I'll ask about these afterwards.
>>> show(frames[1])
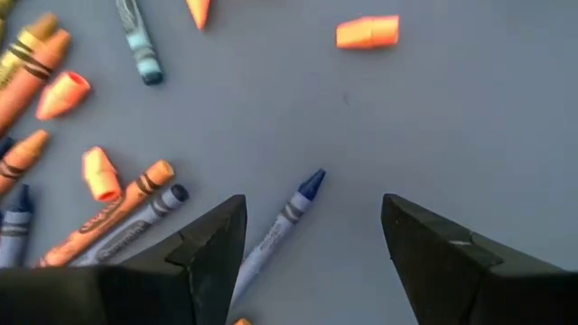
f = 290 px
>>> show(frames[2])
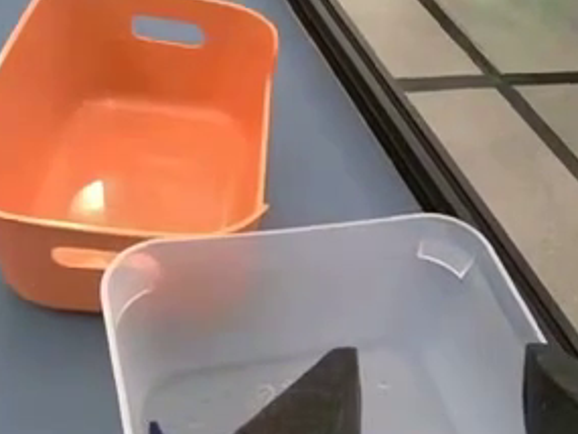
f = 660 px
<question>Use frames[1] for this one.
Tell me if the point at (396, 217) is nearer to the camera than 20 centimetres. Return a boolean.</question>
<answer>True</answer>
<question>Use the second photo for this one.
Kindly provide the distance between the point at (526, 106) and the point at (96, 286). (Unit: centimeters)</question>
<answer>Roughly 204.3 centimetres.</answer>
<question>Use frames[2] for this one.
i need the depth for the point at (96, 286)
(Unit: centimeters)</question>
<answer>Estimated at 23.8 centimetres.</answer>
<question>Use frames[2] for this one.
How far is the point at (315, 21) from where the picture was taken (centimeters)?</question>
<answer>43.7 centimetres from the camera.</answer>
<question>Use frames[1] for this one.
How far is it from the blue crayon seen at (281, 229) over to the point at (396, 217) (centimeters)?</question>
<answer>5.1 centimetres or so.</answer>
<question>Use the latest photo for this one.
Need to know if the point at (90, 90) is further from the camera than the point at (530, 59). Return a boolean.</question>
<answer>False</answer>
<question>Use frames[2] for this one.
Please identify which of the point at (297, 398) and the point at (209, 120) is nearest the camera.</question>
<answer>I'd say the point at (297, 398).</answer>
